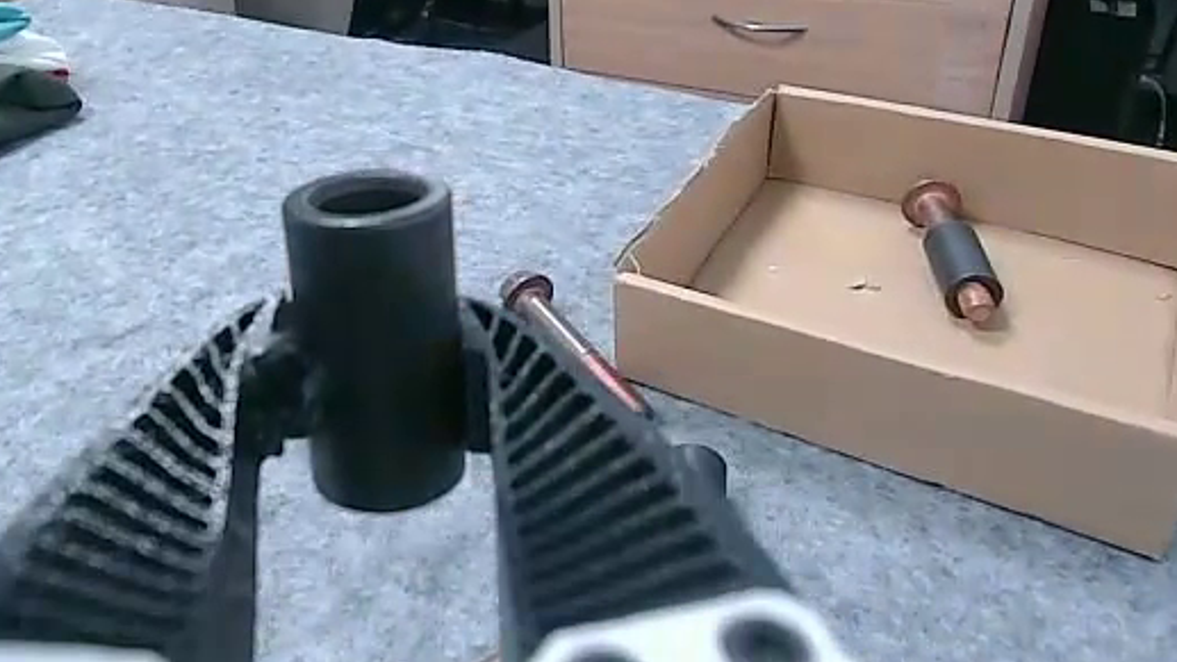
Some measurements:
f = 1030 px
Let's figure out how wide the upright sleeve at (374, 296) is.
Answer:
Roughly 1.9 centimeters
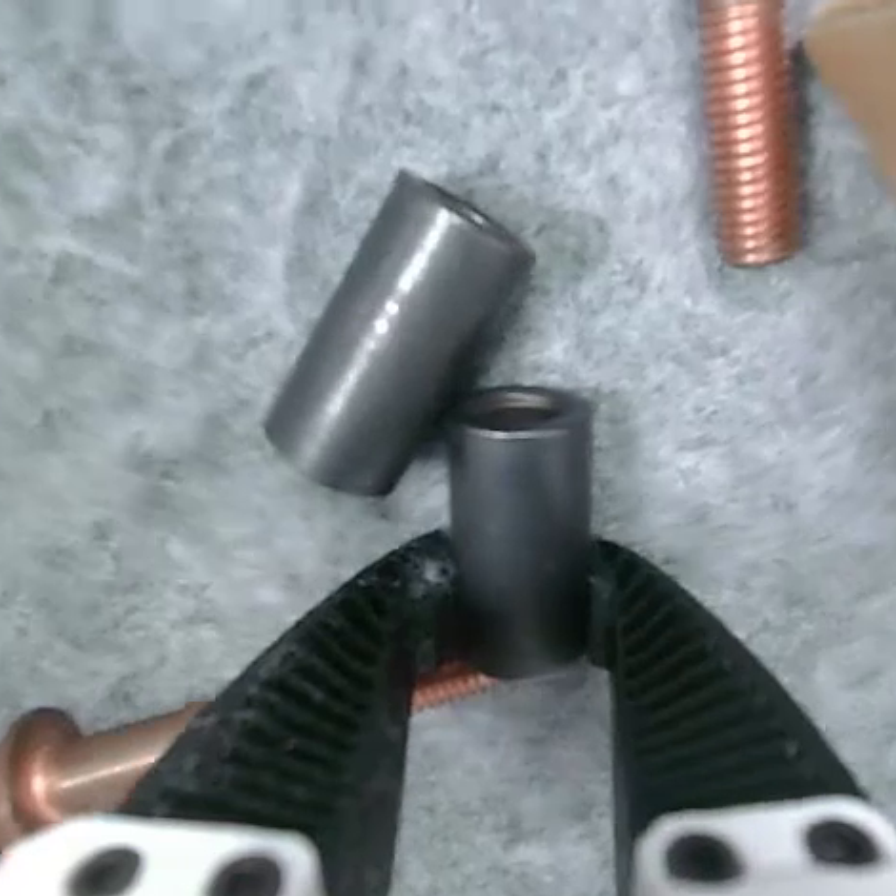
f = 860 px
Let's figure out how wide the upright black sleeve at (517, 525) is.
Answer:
Roughly 1.7 centimeters
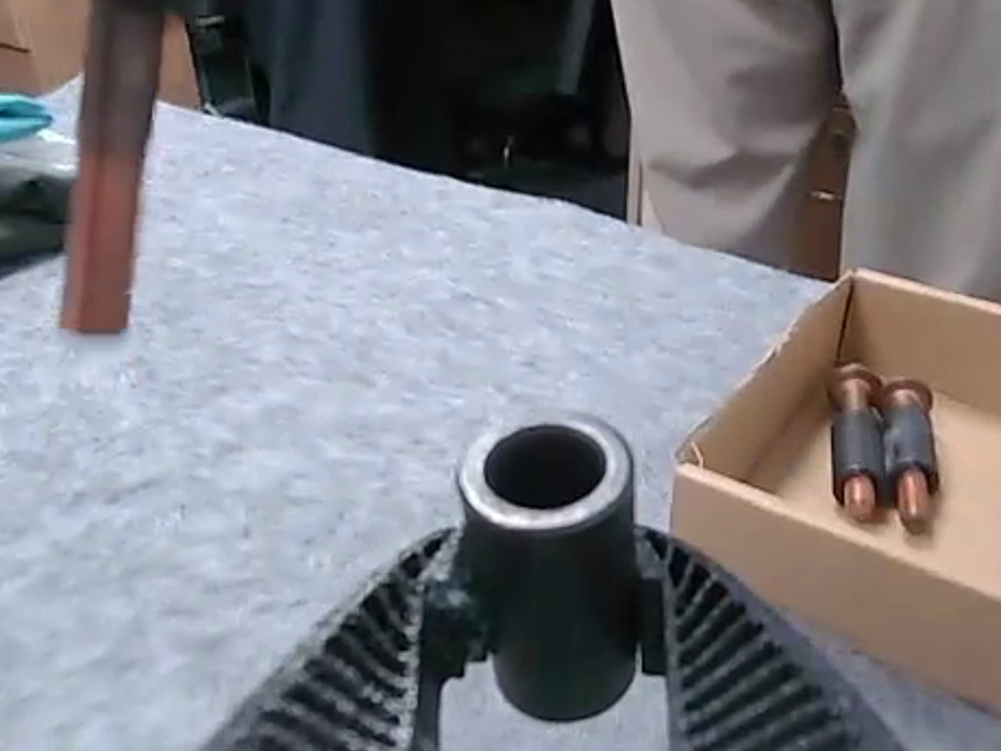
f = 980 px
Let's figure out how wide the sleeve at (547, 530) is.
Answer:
Roughly 2.0 centimeters
